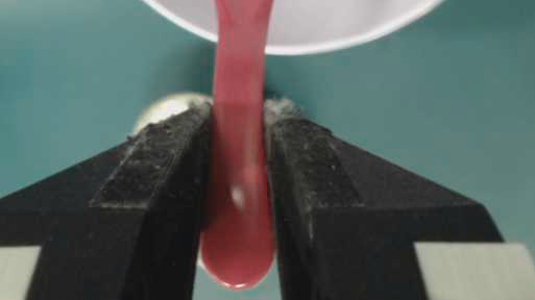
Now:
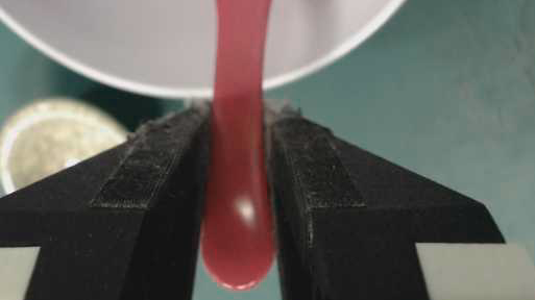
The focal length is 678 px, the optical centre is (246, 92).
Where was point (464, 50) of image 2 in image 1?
out of view
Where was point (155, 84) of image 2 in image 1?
[272, 45]
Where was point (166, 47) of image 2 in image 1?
[282, 19]
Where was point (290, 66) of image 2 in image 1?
[396, 14]
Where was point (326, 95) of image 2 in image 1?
[445, 87]
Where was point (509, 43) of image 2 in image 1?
out of view
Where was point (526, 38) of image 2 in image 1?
out of view
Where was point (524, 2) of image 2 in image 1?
out of view
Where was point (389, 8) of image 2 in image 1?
out of view
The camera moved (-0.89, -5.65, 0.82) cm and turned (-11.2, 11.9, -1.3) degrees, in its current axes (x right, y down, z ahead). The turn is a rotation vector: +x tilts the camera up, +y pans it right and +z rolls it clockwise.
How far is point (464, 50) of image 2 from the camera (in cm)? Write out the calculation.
In image 1: out of view, so can't triangulate
Estimated depth ≈ 25.4 cm
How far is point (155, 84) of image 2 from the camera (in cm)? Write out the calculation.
In image 1: (272, 45)
Lens distortion: small
Without the rotation = (272, 45) rotated by (11.2, -11.9, 1.3) degrees = (131, -95)
Parallax in y = -95 - 84 = -179 px
Pixels from centre = -95 - 92 = -187 px
Depth = (focal length * move down - pixels from centre * move ahead) / parallax = (678 * (-5.65) - (-187) * 0.82) / (-179) = (-3830.7 - (-153.34)) / (-179) = -3677.36 / (-179) = 20.5 cm
